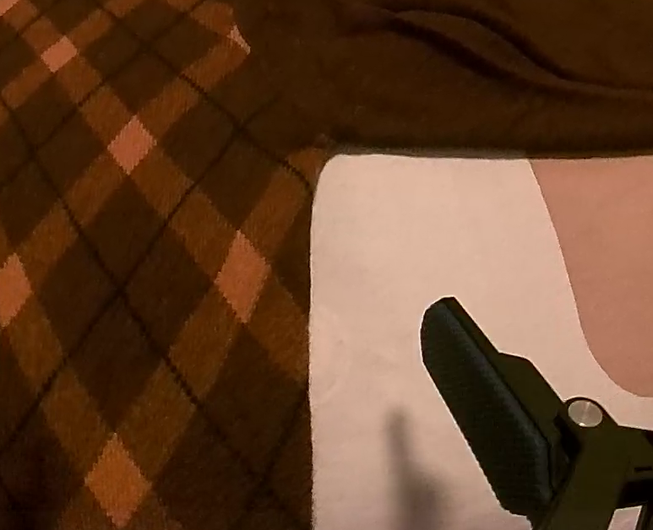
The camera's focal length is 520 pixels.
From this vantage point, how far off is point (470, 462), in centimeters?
Its depth is about 14.4 centimeters.
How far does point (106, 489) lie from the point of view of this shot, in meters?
Roughly 0.130 meters from the viewpoint.
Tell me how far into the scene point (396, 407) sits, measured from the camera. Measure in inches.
I'd estimate 5.9 inches.
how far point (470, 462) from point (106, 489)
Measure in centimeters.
It's about 10.3 centimeters.
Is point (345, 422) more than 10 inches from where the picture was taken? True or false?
false
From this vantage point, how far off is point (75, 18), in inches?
Depth: 8.7 inches.
